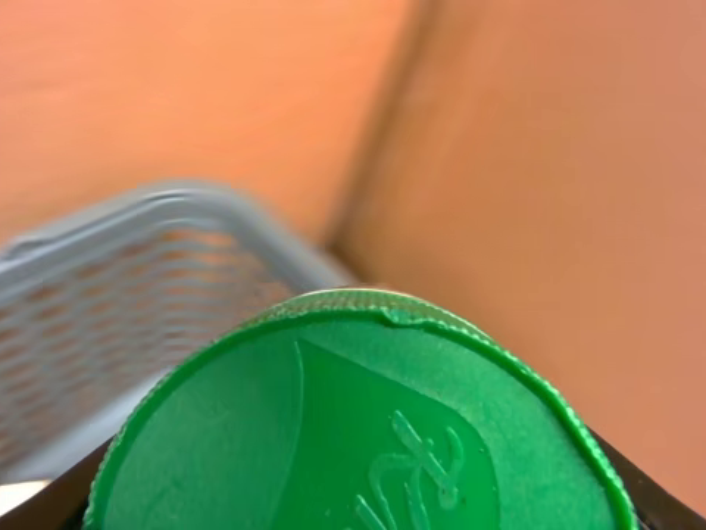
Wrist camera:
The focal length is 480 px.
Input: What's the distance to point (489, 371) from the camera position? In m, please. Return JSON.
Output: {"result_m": 0.06}
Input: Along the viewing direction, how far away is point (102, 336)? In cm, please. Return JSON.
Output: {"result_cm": 42}
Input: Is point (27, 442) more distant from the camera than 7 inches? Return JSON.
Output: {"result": true}
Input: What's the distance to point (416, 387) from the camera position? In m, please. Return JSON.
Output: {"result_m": 0.06}
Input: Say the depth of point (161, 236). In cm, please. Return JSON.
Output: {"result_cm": 40}
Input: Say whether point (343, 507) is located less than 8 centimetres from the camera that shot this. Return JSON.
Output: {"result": true}
